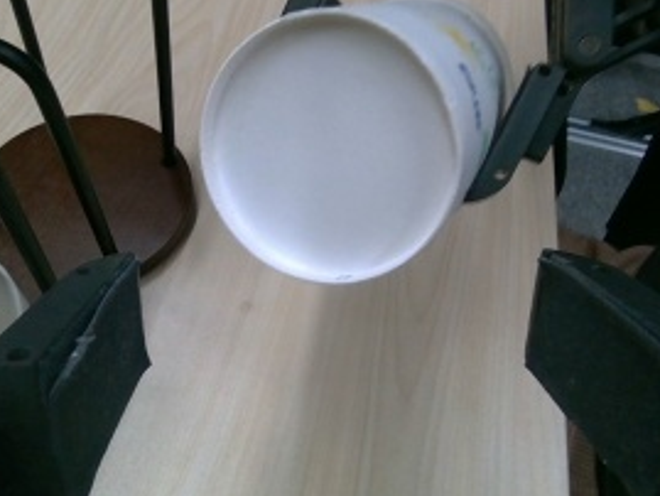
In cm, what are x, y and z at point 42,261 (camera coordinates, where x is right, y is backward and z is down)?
(-9.6, -17.0, 0.5)

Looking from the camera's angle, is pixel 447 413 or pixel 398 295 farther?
pixel 398 295

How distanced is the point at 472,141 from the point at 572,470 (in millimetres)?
265

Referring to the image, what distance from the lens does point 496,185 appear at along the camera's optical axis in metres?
0.14

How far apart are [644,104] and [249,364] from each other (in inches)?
62.97

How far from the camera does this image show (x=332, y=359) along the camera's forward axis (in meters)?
0.24

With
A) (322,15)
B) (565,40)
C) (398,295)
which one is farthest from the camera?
(398,295)

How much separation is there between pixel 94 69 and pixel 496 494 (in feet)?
1.04

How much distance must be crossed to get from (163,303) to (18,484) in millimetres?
183

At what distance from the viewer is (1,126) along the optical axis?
0.929 ft

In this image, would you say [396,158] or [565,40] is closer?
[396,158]

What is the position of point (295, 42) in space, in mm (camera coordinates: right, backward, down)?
(-7, -101, -39)

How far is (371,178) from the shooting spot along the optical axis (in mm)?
106

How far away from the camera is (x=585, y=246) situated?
38.0cm

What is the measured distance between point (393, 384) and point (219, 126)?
0.532 ft

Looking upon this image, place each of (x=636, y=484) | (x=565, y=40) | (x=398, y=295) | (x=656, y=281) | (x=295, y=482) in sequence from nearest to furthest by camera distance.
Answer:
(x=636, y=484) < (x=565, y=40) < (x=295, y=482) < (x=398, y=295) < (x=656, y=281)

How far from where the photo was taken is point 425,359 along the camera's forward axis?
24.8cm

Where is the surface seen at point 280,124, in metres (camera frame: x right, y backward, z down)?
(-0.010, -0.108, -0.025)

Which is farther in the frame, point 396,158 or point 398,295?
point 398,295

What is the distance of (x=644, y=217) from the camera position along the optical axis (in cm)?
48.0

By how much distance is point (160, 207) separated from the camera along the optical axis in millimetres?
257

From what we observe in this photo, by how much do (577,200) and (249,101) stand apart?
1.32m

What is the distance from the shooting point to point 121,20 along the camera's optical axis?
35.0 centimetres
